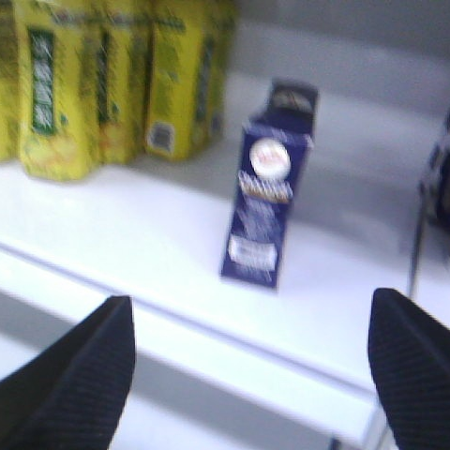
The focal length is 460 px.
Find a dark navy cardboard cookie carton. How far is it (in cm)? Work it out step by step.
Position in the image: (277, 136)
Edge pixels: (237, 177), (296, 186)
Span in pixels = √((296 - 237)² + (186 - 177)²) = 60 px
Physical span ≈ 3.8 cm
Distance from the camera = focal length · physical span / span in pixels = 460 · 3.8 / 60 = 29.1 cm
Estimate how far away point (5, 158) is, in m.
0.439
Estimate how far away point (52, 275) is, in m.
0.326
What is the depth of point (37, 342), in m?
0.663
